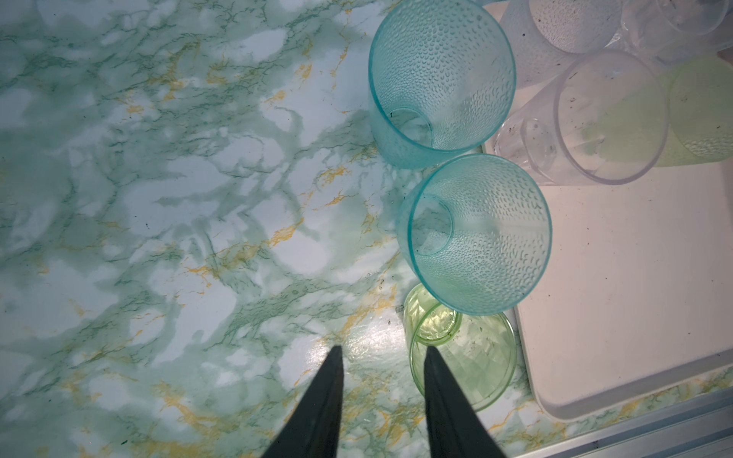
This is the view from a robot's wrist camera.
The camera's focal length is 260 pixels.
**Question:** sideways move needed to align with the dimpled teal-blue tumbler seen at <441, 59> in cm? Roughly is fine.
**Answer:** right: 4 cm

**Question:** In the gripper frame, what's the up/down move from the current aim to the dimpled teal-blue tumbler seen at <441, 59> in cm? Roughly is fine.
**Answer:** up: 10 cm

**Question:** Determine the axial distance between the fingertips and the dimpled teal-blue tumbler seen at <441, 59>. (Unit: cm) Roughly is fine.
**Answer:** 14 cm

